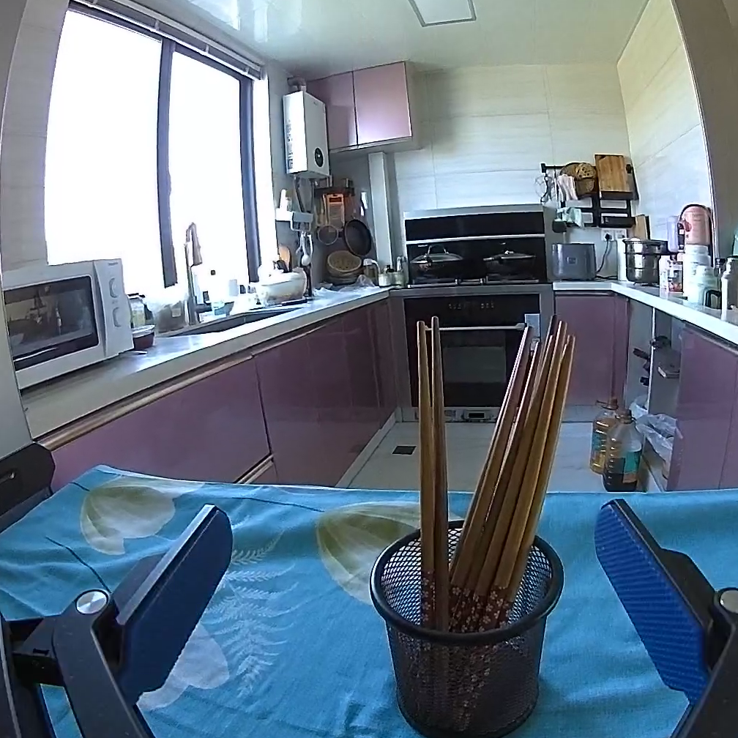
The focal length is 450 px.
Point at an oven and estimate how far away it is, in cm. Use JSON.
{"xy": [482, 322], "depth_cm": 244.2}
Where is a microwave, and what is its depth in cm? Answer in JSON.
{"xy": [68, 315], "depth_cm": 78.7}
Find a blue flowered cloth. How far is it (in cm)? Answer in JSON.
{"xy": [275, 715], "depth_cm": 20.4}
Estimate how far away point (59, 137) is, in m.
1.016
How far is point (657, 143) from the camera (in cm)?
191.8
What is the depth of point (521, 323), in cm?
239.1
